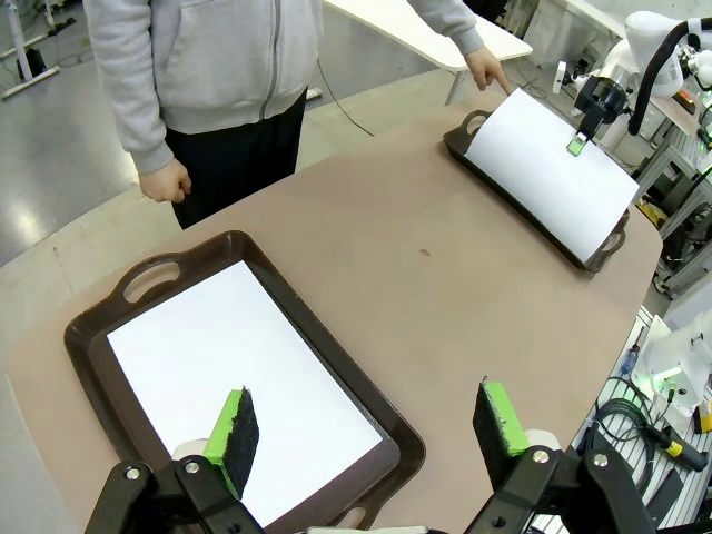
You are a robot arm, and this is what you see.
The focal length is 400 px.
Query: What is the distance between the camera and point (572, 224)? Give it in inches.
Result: Somewhere near 25.1 inches.
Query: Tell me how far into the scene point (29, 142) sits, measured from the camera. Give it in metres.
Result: Looks like 1.733 metres.
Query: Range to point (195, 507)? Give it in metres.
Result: Point (195, 507) sits about 0.080 metres away.
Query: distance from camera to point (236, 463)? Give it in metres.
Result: About 0.108 metres.
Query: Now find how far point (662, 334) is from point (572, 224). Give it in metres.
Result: That's roughly 0.437 metres.
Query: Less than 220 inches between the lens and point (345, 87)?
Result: Yep
